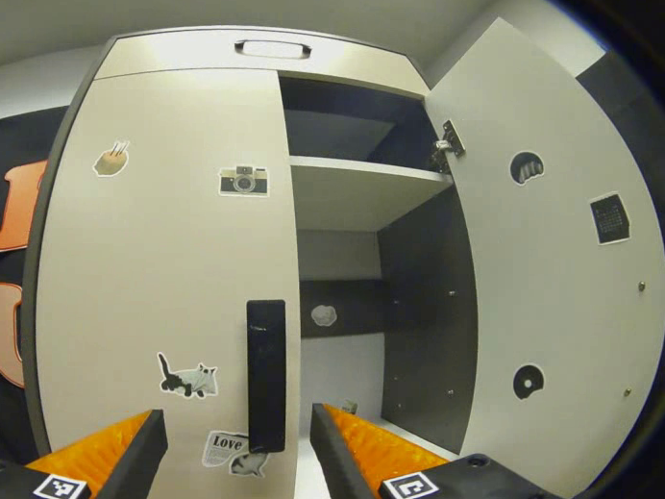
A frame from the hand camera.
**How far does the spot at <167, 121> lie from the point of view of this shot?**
The camera is 0.281 m from the spot at <167, 121>.

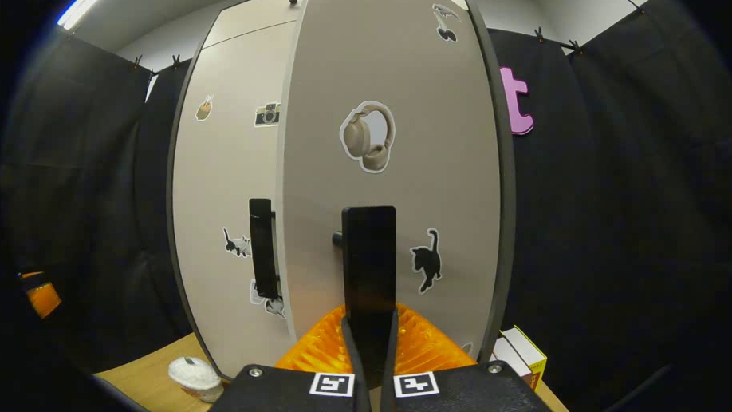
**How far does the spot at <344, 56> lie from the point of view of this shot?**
The camera is 0.148 m from the spot at <344, 56>.

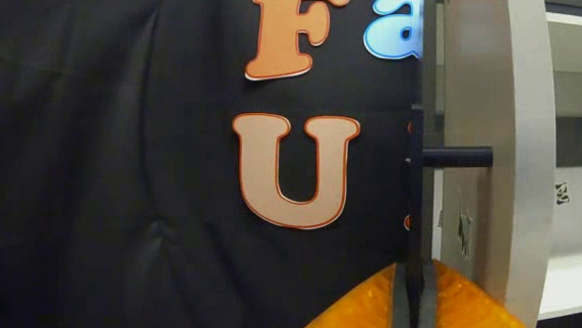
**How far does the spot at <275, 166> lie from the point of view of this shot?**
The camera is 0.535 m from the spot at <275, 166>.

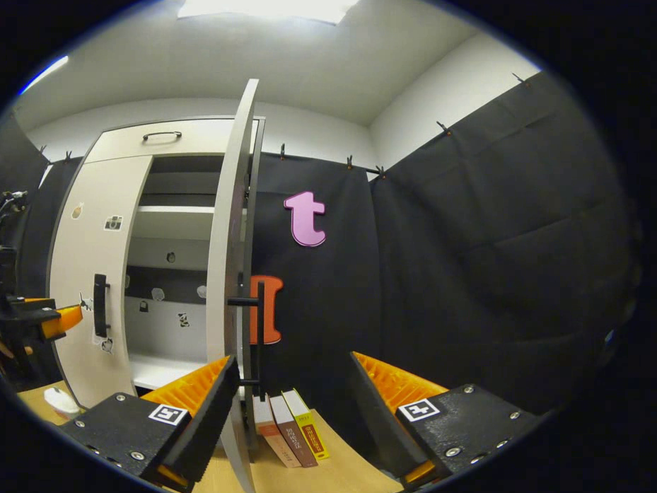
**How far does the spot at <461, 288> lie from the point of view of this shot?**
The camera is 0.713 m from the spot at <461, 288>.

